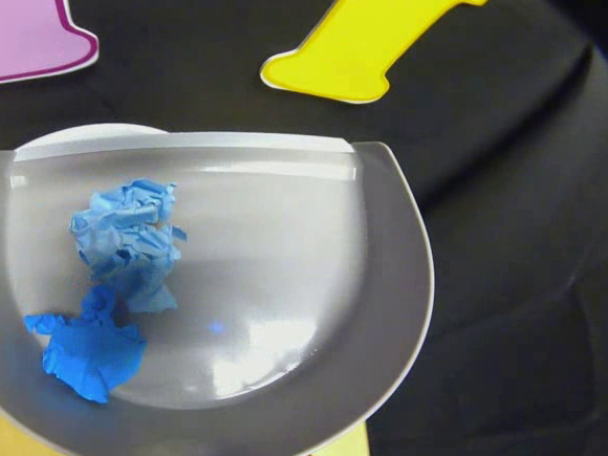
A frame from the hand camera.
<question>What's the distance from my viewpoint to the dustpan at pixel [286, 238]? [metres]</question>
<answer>Approx. 0.155 metres.</answer>
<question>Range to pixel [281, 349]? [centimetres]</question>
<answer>Approx. 13.8 centimetres.</answer>
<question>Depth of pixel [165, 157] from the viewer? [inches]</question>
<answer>Approx. 5.7 inches.</answer>
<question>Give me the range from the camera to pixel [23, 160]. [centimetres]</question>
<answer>Approx. 12.2 centimetres.</answer>
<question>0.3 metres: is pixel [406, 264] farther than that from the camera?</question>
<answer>No.</answer>
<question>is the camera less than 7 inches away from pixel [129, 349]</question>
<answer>Yes.</answer>
